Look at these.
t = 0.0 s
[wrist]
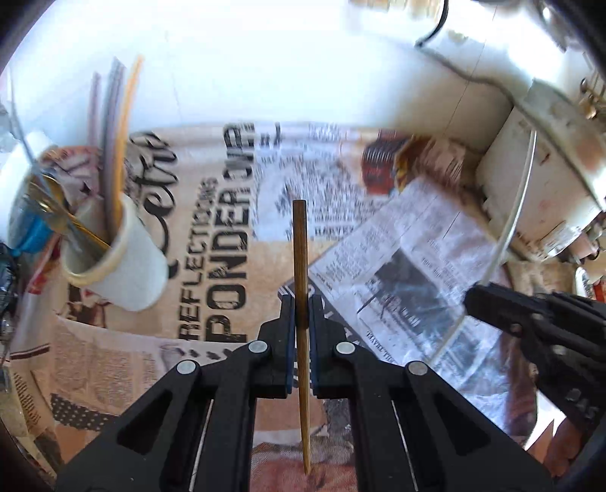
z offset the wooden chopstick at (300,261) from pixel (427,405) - 0.064 metres
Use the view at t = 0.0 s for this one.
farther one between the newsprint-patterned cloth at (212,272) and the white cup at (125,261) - the newsprint-patterned cloth
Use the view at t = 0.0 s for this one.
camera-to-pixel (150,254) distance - 0.181 metres
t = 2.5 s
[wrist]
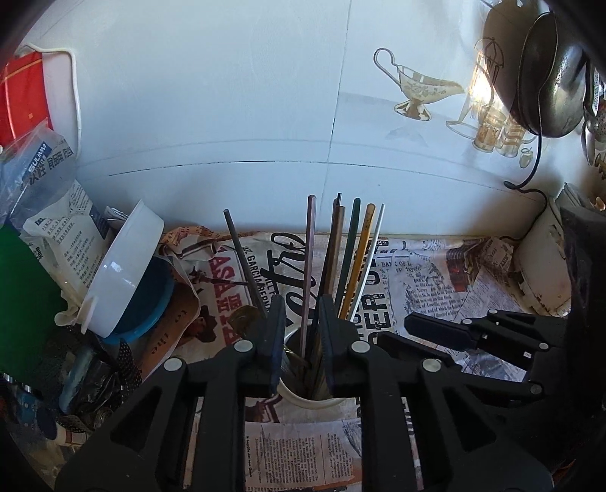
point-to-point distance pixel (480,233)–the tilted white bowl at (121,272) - 0.614 metres
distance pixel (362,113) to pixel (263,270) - 0.272 metres
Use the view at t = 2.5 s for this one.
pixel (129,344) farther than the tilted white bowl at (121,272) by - 0.062 metres
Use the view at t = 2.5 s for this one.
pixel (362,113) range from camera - 0.233 metres
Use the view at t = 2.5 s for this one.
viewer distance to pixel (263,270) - 0.369 metres
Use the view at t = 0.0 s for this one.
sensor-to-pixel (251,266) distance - 0.235 metres
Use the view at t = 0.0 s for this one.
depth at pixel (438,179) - 0.339 metres
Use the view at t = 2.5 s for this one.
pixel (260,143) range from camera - 0.257 metres
